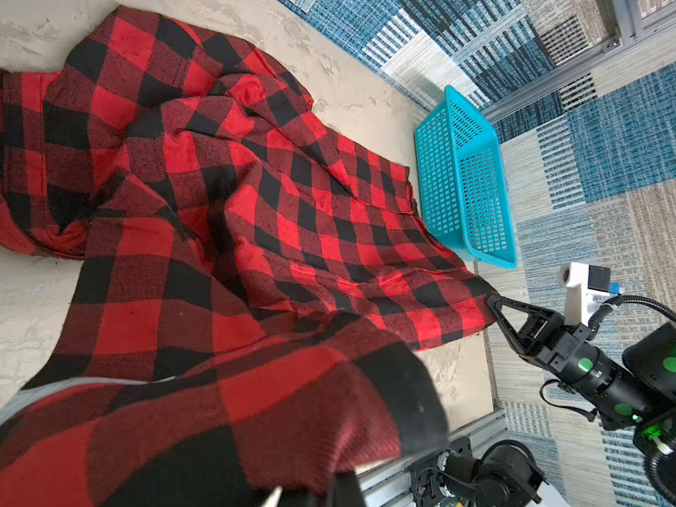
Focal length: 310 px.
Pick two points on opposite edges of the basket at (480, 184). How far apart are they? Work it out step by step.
Actual size ≈ 34.6 cm
Edge pixels: (446, 87), (473, 261)
Size in pixels = √((473 - 446)² + (261 - 87)²) = 176 px
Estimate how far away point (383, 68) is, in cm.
70.4
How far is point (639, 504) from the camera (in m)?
0.59
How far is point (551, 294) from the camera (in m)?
0.72
